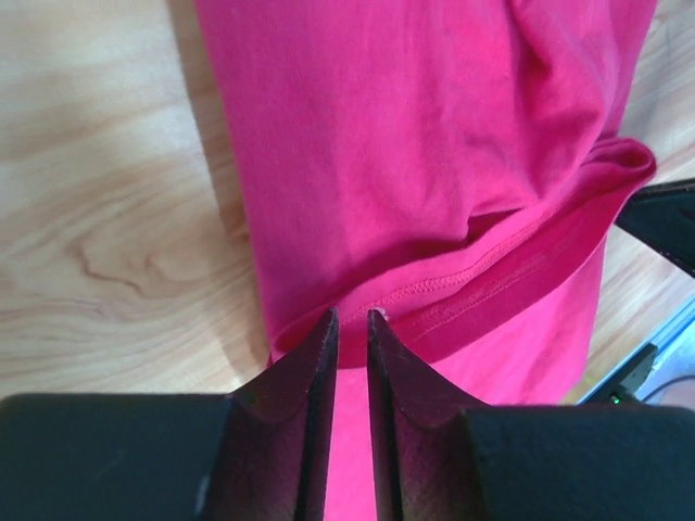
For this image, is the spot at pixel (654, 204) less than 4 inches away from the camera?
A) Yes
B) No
B
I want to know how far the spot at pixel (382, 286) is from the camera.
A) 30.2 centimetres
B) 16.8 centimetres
B
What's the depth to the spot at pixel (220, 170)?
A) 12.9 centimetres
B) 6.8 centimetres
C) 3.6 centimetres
A
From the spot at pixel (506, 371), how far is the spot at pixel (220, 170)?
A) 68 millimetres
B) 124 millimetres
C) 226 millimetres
C
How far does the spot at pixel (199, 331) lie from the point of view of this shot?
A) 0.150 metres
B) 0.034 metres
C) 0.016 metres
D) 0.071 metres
A
